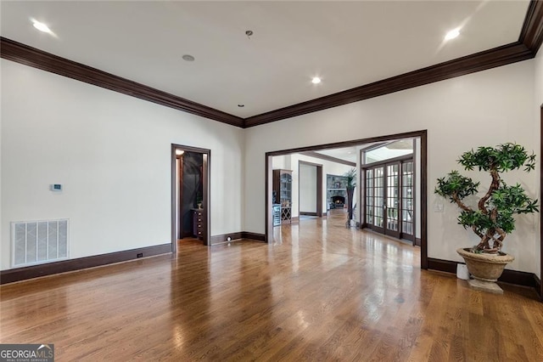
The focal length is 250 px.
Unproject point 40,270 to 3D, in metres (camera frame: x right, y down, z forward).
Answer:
(-3.50, 1.36, 3.84)

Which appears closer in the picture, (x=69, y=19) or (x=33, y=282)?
(x=69, y=19)

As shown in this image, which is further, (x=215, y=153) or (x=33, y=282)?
(x=215, y=153)

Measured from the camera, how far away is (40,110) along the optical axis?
12.8ft

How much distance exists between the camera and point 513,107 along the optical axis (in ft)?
11.9

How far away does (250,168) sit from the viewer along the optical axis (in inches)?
283

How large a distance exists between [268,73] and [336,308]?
378cm

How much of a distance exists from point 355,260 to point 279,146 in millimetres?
3256

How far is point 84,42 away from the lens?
3533mm

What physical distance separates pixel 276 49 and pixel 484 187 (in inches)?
147

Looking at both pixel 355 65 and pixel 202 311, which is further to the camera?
pixel 355 65

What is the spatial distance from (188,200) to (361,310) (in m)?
5.81

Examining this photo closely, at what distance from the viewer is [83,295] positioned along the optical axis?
326 centimetres

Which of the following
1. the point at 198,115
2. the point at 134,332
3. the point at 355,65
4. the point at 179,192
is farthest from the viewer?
the point at 179,192

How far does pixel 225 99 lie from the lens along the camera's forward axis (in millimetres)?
5738

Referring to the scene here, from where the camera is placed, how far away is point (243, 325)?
2.53 meters

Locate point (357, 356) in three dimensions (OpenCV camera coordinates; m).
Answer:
(0.70, 1.42, 2.05)

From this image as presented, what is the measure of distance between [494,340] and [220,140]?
6080mm

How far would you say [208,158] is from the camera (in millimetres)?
6391

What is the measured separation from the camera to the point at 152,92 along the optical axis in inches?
203

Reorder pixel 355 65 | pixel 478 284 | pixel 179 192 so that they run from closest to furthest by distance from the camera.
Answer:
1. pixel 478 284
2. pixel 355 65
3. pixel 179 192

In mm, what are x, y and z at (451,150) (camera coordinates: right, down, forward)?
(2907, -486, 4086)

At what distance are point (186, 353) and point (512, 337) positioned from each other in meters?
2.91
